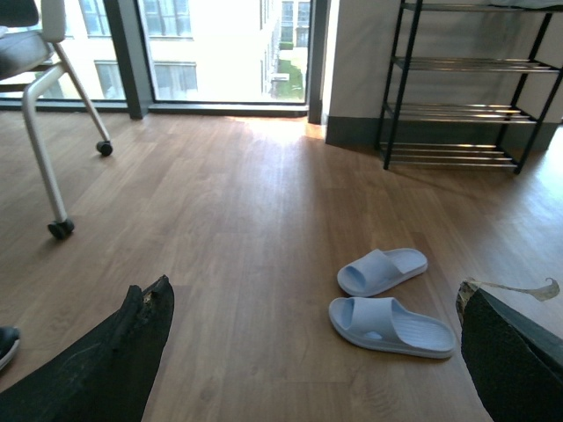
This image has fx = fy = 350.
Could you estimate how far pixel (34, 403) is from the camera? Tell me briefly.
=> About 5.9 centimeters from the camera.
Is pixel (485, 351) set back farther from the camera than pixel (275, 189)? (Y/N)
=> N.
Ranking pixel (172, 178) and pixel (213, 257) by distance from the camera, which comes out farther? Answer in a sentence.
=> That would be pixel (172, 178).
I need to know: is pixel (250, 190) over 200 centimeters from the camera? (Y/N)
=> N.
